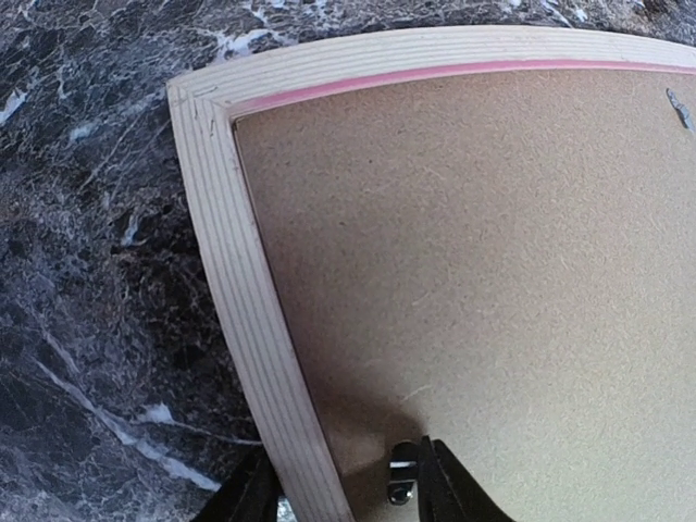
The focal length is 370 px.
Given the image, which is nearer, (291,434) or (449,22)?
(291,434)

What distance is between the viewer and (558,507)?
0.104 metres

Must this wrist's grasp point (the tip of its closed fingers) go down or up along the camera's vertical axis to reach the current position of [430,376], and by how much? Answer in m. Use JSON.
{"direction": "up", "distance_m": 0.022}

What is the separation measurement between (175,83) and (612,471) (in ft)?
0.705

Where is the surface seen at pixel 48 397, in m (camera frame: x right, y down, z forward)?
(-0.096, 0.045, 0.092)

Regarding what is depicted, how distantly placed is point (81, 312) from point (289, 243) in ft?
0.228

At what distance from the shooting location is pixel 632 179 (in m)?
0.116

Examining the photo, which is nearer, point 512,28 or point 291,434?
point 291,434

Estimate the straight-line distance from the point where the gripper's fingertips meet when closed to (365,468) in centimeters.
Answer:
0.8

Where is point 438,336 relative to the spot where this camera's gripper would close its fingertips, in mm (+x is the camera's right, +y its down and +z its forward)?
(26, -33, 8)

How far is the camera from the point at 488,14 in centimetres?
11.7

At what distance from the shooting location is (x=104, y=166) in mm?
98

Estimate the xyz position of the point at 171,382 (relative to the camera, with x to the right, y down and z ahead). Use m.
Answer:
(-0.049, 0.035, 0.098)

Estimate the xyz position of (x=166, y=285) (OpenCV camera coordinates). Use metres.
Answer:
(-0.049, 0.007, 0.099)

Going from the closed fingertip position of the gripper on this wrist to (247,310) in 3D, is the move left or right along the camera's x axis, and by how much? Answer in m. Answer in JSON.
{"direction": "left", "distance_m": 0.025}

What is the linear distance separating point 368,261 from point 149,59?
9.8 centimetres

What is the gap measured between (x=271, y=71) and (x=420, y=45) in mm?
48

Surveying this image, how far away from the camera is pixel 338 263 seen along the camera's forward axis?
3.92 inches

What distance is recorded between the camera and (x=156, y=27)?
0.101 metres

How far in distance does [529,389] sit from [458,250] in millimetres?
51

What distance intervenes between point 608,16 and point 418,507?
9.22 inches

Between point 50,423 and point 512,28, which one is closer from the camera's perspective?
point 50,423

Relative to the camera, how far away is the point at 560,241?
0.108 meters

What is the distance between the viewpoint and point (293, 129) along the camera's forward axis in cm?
10.0

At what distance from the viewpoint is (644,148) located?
119mm
